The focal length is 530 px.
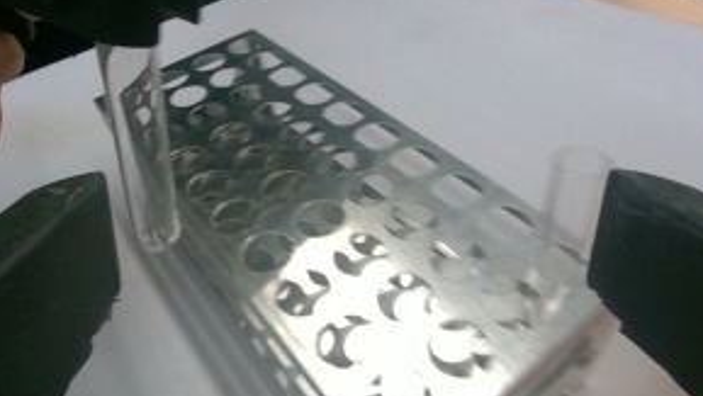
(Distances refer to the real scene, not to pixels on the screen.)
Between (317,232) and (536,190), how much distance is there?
0.523ft

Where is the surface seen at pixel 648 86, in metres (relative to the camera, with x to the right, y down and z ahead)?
(0.196, -0.074, 0.362)

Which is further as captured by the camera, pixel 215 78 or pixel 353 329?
pixel 215 78

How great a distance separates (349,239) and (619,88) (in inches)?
10.38

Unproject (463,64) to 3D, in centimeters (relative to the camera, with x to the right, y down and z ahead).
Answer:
(8.2, -9.9, 39.9)

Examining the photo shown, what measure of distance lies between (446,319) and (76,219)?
0.119 metres

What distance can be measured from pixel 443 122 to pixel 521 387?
22.5 centimetres

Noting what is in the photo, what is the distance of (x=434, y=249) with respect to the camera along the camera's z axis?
182 millimetres

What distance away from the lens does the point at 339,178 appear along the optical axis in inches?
8.30

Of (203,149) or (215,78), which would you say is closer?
(203,149)

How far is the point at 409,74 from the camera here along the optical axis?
1.301 ft

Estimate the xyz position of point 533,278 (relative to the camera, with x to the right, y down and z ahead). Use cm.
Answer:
(5.7, 2.5, 17.1)

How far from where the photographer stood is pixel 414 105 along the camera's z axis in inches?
14.48

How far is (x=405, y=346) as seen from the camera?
15.7 cm

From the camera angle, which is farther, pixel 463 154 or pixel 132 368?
pixel 463 154

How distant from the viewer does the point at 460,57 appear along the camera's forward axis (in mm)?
407

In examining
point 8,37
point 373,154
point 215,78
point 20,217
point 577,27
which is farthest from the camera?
point 577,27

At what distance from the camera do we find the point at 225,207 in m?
0.205

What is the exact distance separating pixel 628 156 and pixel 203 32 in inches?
14.00

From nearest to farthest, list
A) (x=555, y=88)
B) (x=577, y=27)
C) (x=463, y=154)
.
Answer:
(x=463, y=154) → (x=555, y=88) → (x=577, y=27)

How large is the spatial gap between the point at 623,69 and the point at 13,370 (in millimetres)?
407

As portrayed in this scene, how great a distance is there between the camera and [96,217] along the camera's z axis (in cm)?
7.5

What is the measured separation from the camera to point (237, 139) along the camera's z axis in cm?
23.5
